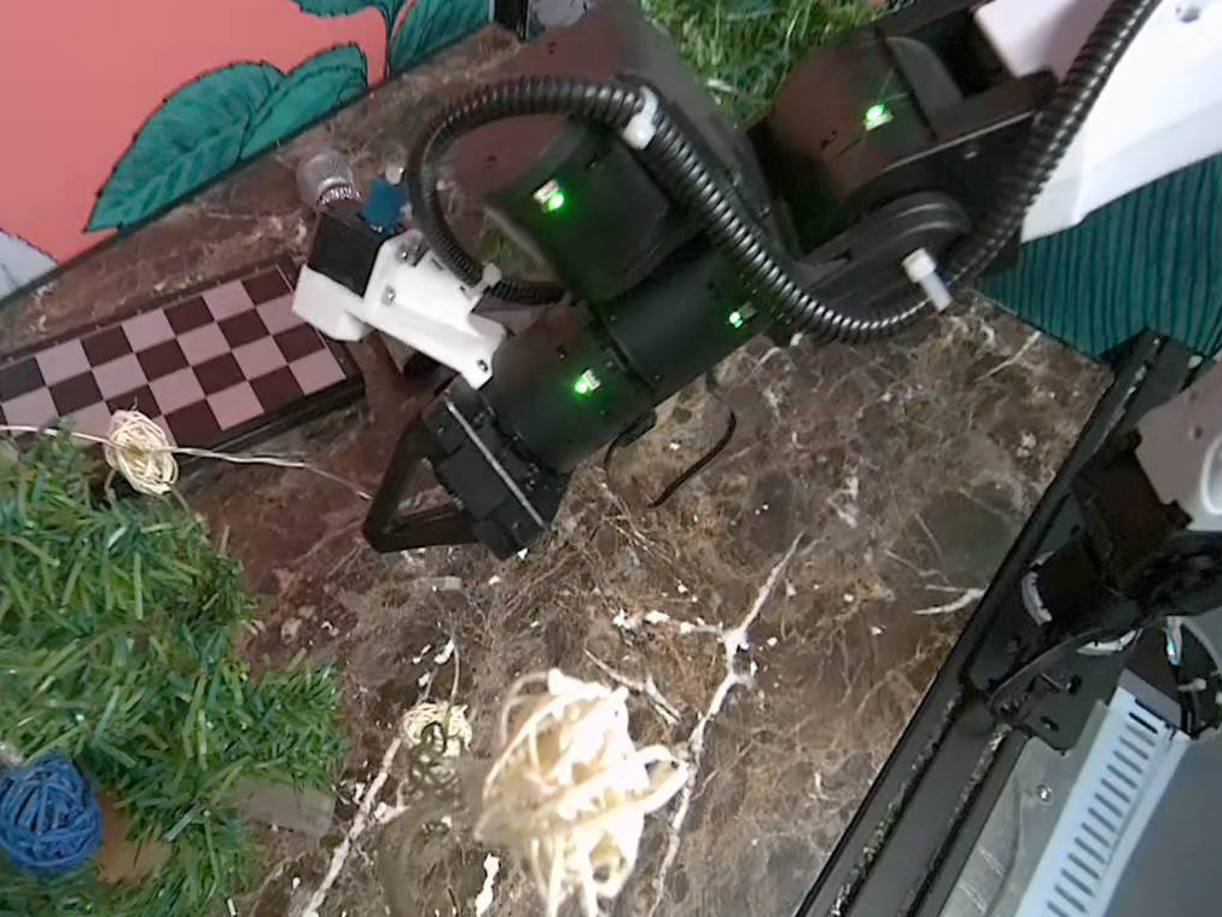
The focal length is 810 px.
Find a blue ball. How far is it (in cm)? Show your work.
Pixel: (41, 807)
Edge pixels: (19, 767), (70, 870)
Size in pixels = √((70 - 19)² + (870 - 767)²) = 115 px
Actual size ≈ 2.9 cm
Depth = focal length × actual size / size in pixels = 810 × 2.9 / 115 = 20.4 cm
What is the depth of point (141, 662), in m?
0.261
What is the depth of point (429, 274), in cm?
33.6
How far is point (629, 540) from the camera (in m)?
0.575
